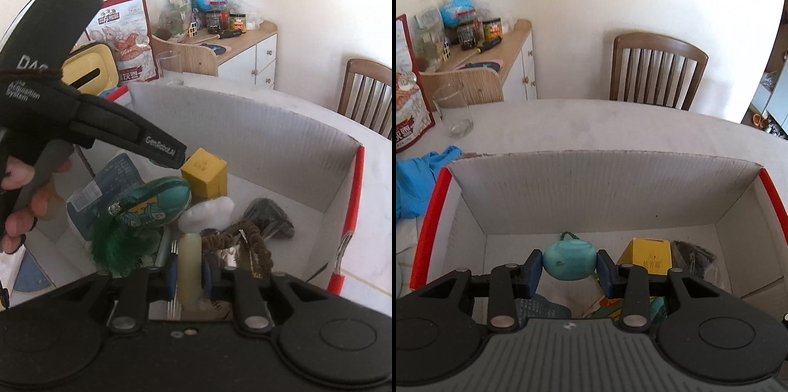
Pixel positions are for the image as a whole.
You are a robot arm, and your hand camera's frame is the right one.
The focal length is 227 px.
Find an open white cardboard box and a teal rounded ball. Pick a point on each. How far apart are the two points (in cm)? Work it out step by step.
Open white cardboard box: pixel (602, 193), depth ≈ 18.5 cm
Teal rounded ball: pixel (570, 261), depth ≈ 13.1 cm
Offset in the image plane ≈ 5.0 cm
Depth offset = 18.5 - 13.1 = 5.4 cm
Distance = √(offset in the image plane² + depth offset²) = √(5.0² + 5.4²) = 7.4 cm
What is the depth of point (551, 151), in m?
0.15
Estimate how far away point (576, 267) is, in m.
0.13
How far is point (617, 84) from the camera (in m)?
0.87
